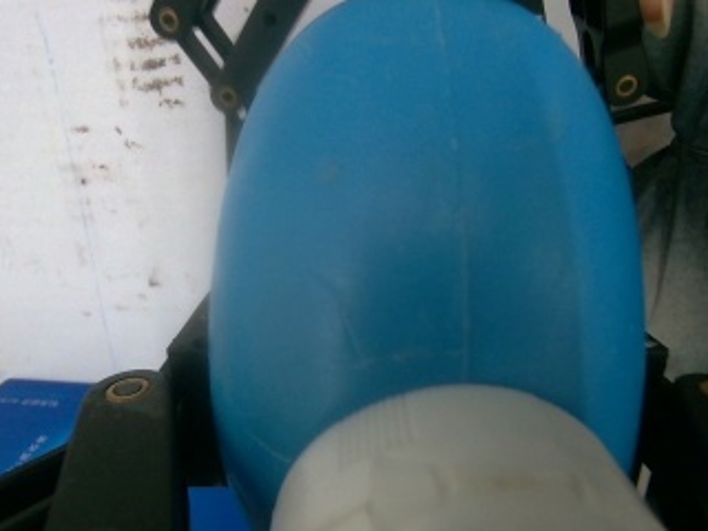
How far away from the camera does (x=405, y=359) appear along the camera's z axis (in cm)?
6.3

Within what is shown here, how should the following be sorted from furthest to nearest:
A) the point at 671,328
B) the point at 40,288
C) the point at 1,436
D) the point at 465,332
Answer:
1. the point at 671,328
2. the point at 40,288
3. the point at 1,436
4. the point at 465,332

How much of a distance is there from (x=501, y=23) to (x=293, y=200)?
0.130 ft

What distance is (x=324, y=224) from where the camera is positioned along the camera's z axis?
6.5 centimetres

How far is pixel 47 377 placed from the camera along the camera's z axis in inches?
13.85

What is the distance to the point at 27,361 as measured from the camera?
348 millimetres

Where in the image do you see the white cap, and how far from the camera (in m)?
(452, 465), 0.048 m

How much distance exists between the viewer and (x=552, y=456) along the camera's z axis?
0.05 metres

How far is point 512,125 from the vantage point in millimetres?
65

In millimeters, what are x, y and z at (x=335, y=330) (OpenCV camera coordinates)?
(-3, 9, 63)

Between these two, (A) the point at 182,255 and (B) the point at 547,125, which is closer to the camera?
(B) the point at 547,125

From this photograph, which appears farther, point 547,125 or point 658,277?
point 658,277

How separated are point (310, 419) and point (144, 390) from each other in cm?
2.7

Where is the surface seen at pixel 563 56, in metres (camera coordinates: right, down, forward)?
(0.031, -0.031, 0.071)

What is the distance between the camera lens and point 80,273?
318 millimetres

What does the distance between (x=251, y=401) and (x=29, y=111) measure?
299mm

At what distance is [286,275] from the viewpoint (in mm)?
66
